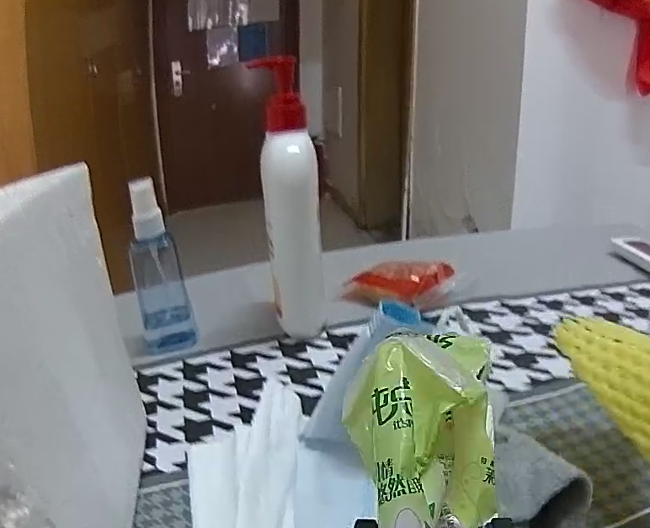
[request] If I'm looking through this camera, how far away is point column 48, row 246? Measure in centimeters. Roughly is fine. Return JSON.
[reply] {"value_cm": 19}
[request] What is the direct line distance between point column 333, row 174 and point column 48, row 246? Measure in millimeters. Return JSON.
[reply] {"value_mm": 3456}
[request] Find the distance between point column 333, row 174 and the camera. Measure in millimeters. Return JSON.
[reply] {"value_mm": 3588}
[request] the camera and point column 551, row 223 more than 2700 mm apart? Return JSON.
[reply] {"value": false}
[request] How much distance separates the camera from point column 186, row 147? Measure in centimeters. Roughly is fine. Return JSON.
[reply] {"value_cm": 367}
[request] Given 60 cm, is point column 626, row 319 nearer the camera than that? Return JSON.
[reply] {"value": true}
